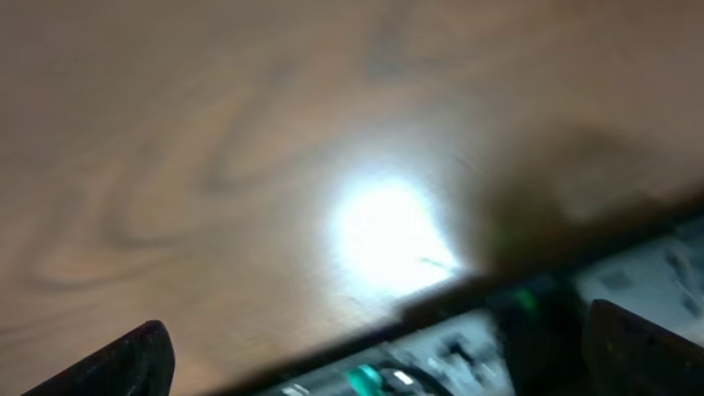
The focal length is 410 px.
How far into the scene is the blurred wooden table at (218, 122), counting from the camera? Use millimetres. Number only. 277
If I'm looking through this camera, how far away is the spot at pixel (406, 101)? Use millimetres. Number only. 257
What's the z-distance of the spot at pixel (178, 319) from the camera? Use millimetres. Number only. 337
